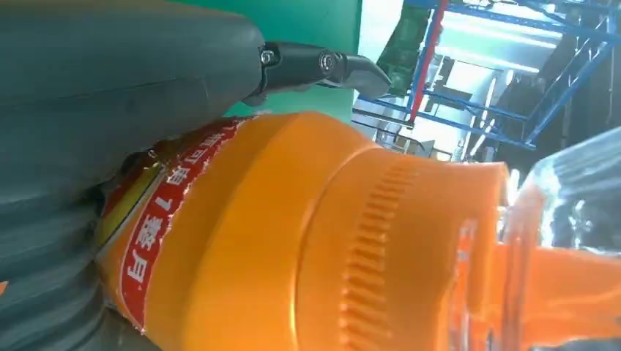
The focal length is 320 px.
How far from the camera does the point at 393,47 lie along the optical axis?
202.2 centimetres

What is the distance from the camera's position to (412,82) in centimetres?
222.8

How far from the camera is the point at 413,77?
2.209m
